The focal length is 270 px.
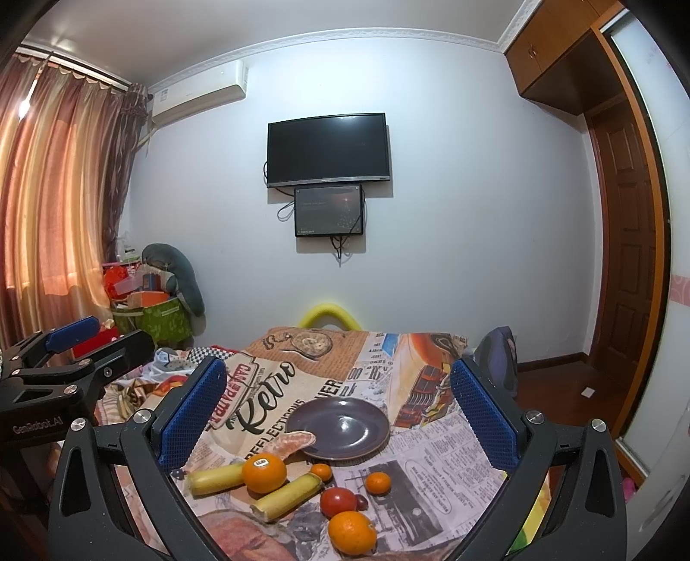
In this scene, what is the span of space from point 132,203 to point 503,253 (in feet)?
9.222

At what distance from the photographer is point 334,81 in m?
1.380

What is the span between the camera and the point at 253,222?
1.589 m

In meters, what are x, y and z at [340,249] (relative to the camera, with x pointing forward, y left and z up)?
(1.556, -0.021, 0.212)

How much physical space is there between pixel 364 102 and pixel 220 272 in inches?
57.10

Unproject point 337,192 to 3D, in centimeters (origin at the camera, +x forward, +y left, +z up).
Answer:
(142.9, -0.3, 52.2)

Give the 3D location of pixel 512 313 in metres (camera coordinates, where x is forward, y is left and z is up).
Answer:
(1.493, -1.160, -0.185)

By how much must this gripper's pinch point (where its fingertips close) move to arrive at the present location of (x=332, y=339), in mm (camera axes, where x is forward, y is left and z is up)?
(731, 16, -139)

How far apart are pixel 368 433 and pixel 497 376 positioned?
121.0 cm

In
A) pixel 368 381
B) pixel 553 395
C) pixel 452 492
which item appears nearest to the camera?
pixel 452 492

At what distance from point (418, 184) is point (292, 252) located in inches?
33.85

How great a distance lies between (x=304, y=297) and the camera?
162.7 cm

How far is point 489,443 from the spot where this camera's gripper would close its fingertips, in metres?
0.081

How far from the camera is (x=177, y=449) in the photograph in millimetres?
68

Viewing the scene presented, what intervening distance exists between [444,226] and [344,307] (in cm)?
77.7

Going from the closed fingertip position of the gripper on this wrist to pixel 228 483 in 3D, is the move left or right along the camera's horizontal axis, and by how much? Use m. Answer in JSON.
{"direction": "left", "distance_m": 0.162}

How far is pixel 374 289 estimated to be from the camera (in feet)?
5.152

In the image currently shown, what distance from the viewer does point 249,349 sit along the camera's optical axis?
0.765 m

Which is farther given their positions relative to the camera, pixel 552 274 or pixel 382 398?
pixel 552 274

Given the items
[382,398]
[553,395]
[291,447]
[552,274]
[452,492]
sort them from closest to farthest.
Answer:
[452,492] → [291,447] → [382,398] → [553,395] → [552,274]

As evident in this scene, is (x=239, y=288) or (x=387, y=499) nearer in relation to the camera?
(x=387, y=499)

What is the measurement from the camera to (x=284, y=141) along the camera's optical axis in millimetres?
1410

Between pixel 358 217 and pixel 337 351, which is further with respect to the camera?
pixel 358 217

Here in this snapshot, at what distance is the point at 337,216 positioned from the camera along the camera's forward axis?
1449 millimetres

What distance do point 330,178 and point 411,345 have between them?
41.31 inches

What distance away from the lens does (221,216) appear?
63.12 inches

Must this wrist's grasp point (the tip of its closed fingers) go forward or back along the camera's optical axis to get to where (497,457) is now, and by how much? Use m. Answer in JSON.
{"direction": "back", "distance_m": 0.061}
